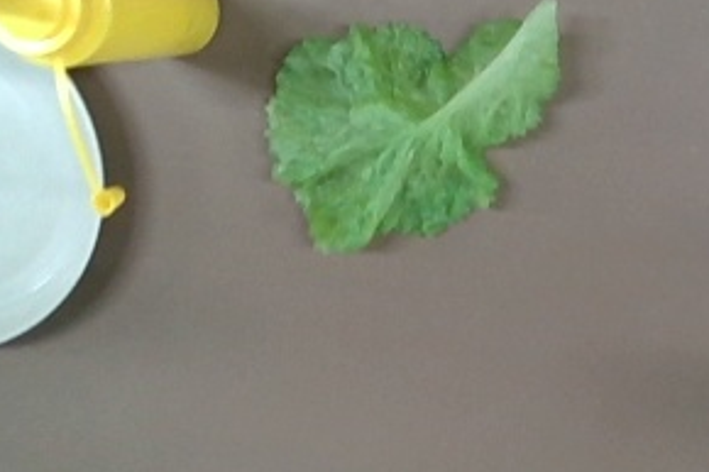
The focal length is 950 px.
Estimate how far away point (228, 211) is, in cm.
51.3
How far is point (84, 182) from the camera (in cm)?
50.7
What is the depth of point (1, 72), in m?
0.50
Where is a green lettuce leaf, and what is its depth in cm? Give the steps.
Pixel: (402, 123)
Edges: (268, 151), (547, 111)
Apparent size = sqrt((547 - 268)**2 + (151 - 111)**2) = 282 px
True size ~ 14.6 cm
Distance = focal length * true size / apparent size = 950 * 14.6 / 282 = 49.2 cm
